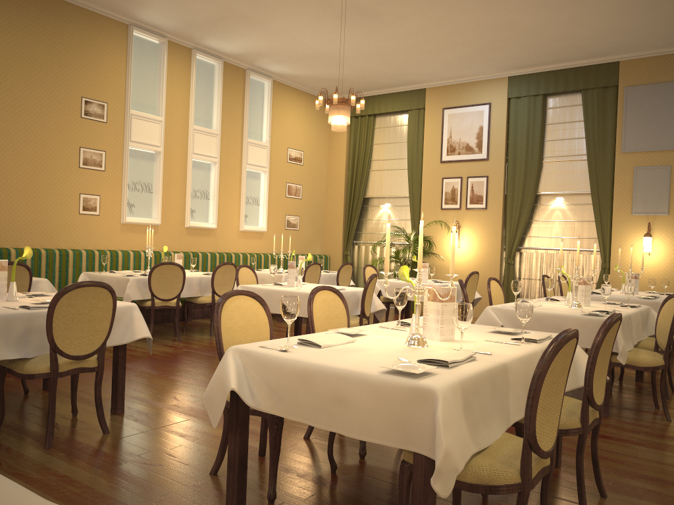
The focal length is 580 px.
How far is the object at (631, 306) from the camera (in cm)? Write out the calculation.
Edges: (619, 305), (641, 306)
True size ≈ 20.3 cm
Size in the image = √((641 - 619)² + (306 - 305)²) = 22 px
Depth = focal length × true size / size in the image = 580 × 20.3 / 22 = 535.2 cm
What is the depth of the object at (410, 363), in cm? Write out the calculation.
Edges: (397, 358), (437, 365)
True size ≈ 16.2 cm
Size in the image = √((437 - 397)² + (365 - 358)²) = 41 px
Depth = focal length × true size / size in the image = 580 × 16.2 / 41 = 229.2 cm
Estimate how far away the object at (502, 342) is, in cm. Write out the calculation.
Edges: (485, 341), (520, 344)
True size ≈ 17.8 cm
Size in the image = √((520 - 485)² + (344 - 341)²) = 35 px
Depth = focal length × true size / size in the image = 580 × 17.8 / 35 = 295.0 cm
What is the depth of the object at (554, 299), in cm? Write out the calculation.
Edges: (544, 298), (565, 300)
True size ≈ 21.8 cm
Size in the image = √((565 - 544)² + (300 - 298)²) = 21 px
Depth = focal length × true size / size in the image = 580 × 21.8 / 21 = 602.1 cm
